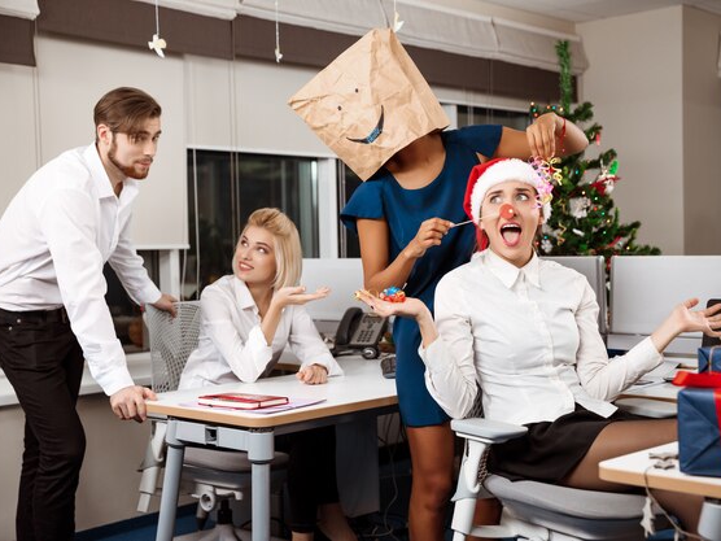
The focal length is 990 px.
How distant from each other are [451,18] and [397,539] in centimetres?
312

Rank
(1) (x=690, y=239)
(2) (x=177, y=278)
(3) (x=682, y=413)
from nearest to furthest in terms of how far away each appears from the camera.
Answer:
(3) (x=682, y=413) → (2) (x=177, y=278) → (1) (x=690, y=239)

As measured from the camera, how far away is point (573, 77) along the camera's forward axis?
22.3 feet

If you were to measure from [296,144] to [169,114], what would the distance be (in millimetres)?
837

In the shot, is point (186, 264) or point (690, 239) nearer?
point (186, 264)

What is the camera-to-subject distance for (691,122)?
21.4 ft

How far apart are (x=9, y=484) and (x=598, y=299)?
7.42 feet

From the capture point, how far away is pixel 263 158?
4.91m

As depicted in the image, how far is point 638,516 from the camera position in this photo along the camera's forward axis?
7.21ft

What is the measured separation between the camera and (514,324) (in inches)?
99.1

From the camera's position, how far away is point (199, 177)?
4.55 meters

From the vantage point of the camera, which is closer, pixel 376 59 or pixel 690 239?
pixel 376 59

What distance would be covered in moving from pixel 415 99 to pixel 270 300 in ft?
3.77

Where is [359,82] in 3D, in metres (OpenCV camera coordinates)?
(0.00, -0.49, 2.56)

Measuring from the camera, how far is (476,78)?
590 cm

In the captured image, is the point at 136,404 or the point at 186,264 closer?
the point at 136,404

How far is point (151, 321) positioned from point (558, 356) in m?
1.39

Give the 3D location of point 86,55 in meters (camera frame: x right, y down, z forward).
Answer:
(-1.11, -0.87, 4.01)

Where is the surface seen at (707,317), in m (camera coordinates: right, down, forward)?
(0.82, 0.11, 2.35)

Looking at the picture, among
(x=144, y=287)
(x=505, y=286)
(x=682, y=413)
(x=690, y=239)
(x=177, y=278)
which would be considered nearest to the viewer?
(x=682, y=413)

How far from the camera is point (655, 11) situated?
6522 mm

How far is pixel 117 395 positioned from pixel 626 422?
51.8 inches

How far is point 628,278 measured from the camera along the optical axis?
3.41 meters
